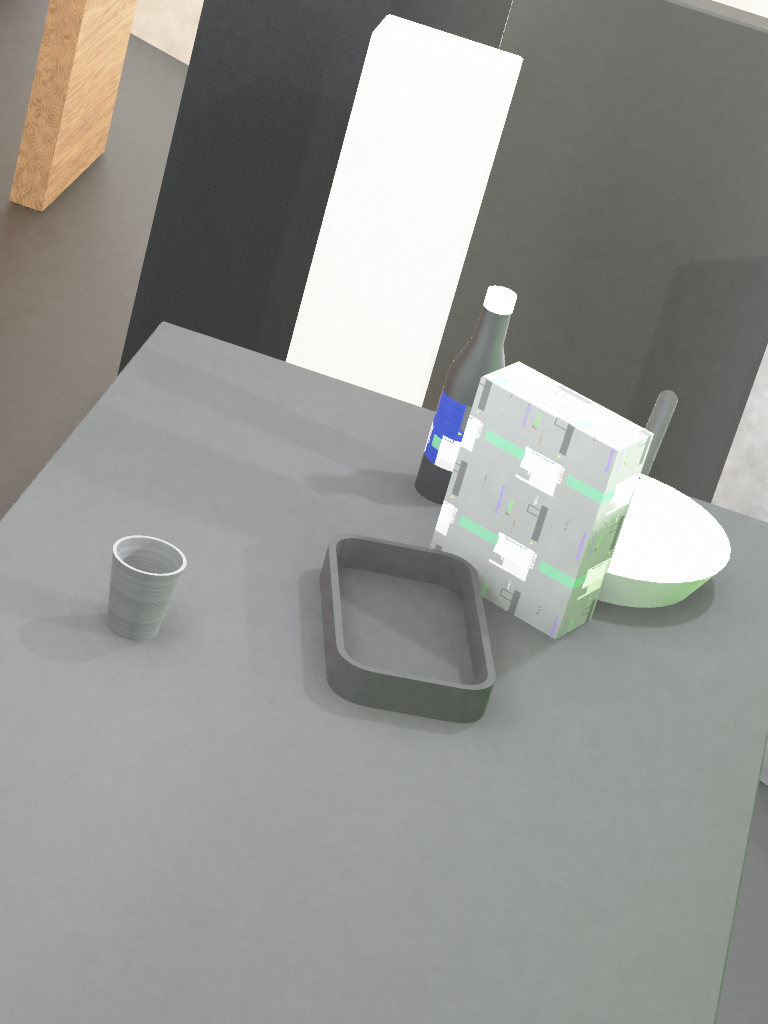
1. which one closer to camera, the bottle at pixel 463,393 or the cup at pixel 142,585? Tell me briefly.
Closer: the cup
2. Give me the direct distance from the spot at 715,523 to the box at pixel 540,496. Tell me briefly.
Just about 1.0 feet.
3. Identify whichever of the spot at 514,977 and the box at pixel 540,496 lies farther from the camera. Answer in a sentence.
The box at pixel 540,496 is the more distant one.
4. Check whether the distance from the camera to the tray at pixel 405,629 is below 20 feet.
Yep
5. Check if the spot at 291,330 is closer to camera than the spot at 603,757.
Nope
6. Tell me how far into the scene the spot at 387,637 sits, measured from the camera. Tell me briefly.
Maybe 8.2 feet.
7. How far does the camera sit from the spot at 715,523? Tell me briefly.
9.1 feet from the camera.
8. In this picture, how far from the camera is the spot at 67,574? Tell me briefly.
Approximately 8.1 feet.
